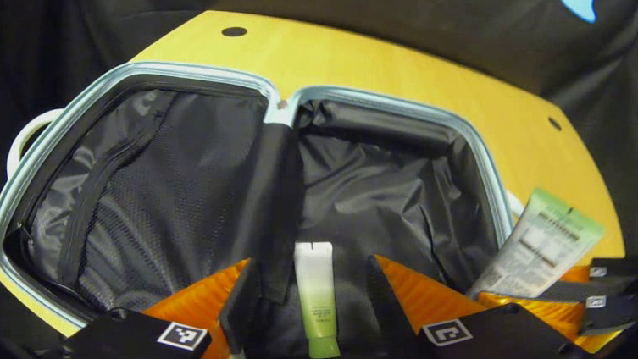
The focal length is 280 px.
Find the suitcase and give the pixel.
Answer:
(47, 141)

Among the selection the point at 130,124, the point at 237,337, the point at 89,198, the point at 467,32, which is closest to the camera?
the point at 237,337

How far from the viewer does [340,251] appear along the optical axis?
230mm

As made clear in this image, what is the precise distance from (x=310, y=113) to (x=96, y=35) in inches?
30.15

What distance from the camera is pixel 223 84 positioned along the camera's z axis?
27.3 centimetres

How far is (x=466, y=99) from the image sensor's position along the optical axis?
1.551ft

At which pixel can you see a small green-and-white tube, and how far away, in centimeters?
[318, 298], 18.5 centimeters

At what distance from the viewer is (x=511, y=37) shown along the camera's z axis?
0.444 m

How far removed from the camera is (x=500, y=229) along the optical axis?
21.4 cm

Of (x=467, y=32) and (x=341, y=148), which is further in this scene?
(x=467, y=32)

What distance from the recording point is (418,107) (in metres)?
0.284

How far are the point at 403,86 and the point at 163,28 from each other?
2.140 ft

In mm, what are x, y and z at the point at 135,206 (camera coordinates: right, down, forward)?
(-145, 29, 181)

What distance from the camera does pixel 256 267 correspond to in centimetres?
14.0

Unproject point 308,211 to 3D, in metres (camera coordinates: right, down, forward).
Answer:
(-0.009, 0.034, 0.248)

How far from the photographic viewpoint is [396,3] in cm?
44.8

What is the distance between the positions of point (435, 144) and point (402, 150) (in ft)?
0.136

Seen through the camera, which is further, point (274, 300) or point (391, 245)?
point (391, 245)

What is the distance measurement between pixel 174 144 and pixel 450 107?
17.71 inches
